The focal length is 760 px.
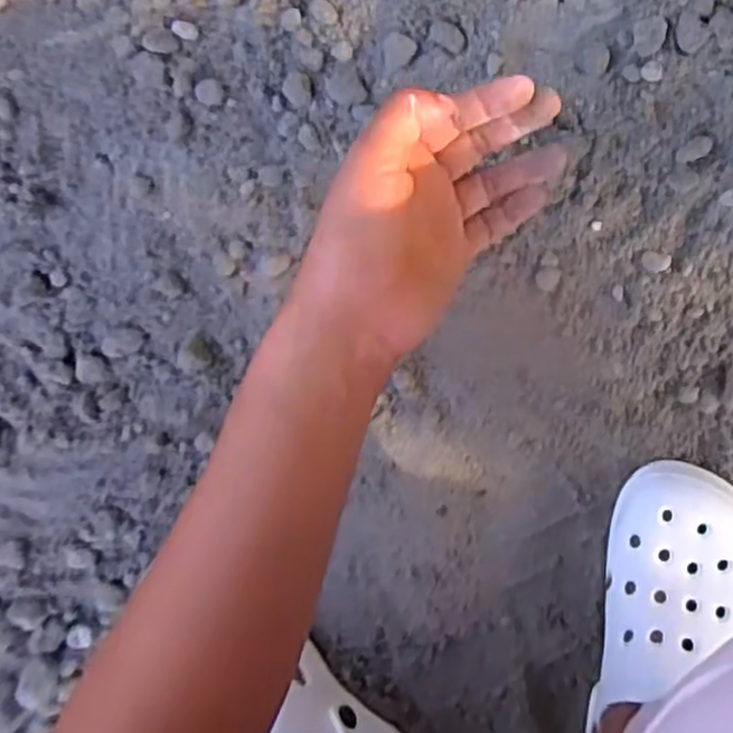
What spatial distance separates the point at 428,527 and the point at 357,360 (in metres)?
0.243

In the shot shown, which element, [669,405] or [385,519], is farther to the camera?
[385,519]

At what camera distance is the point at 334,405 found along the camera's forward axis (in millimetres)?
324

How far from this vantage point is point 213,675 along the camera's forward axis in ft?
1.083

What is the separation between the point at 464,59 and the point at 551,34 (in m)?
0.056

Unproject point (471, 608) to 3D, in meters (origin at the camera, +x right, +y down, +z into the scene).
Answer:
(0.077, 0.159, 0.531)

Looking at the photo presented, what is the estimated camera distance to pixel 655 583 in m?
0.459

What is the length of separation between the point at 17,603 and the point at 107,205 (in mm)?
281

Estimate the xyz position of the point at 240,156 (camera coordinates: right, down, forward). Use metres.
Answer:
(-0.076, -0.139, 0.503)

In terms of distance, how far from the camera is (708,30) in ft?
1.314

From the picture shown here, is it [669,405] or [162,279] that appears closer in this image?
[669,405]

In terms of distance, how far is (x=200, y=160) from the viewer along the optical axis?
512 millimetres

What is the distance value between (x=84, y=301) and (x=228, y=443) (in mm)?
282

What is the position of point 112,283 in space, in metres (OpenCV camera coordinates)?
(-0.162, -0.062, 0.557)

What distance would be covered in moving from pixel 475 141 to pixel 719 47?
18.3 cm

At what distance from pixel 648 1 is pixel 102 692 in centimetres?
43.3

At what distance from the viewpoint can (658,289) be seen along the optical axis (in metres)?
0.455

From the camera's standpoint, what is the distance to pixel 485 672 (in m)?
0.544

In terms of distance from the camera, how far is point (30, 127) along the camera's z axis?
538 millimetres

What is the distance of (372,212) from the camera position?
306 mm
